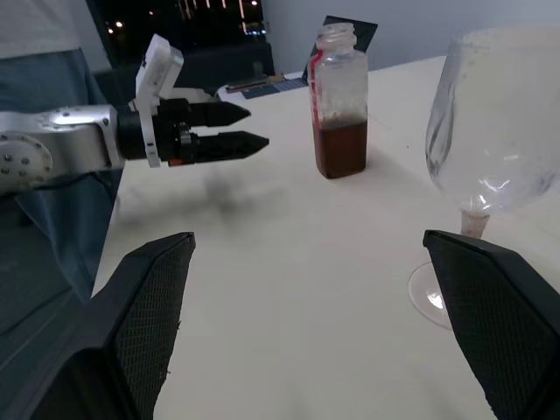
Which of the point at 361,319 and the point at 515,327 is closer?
the point at 515,327

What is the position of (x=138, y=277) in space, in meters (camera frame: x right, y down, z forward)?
(-0.026, 0.013, 0.069)

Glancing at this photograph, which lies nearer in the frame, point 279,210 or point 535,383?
point 535,383

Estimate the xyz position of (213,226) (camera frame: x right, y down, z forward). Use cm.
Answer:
(-6.0, 1.4, 35.9)

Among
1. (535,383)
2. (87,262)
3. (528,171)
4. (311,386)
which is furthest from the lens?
(87,262)

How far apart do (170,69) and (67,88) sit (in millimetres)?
586

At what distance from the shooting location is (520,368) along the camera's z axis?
64mm

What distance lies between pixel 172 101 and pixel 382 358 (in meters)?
0.28

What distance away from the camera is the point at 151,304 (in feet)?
0.23

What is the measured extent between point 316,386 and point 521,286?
17.2 centimetres

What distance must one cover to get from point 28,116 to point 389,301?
0.34 m

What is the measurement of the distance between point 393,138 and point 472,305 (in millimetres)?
405

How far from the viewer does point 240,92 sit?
1011 mm

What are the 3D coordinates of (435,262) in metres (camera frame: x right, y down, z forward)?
(0.048, 0.015, 0.099)

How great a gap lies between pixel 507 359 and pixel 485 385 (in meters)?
0.01

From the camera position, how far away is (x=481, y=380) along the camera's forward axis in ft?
0.25

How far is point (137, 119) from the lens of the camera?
0.33m

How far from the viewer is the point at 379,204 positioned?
35.0 centimetres

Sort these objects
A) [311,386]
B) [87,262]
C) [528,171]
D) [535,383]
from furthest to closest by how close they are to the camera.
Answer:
[87,262], [311,386], [528,171], [535,383]

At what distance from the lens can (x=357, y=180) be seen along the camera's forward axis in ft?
1.28

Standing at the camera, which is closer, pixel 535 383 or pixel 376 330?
pixel 535 383

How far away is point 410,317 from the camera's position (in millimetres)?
240

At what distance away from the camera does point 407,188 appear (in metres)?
0.36
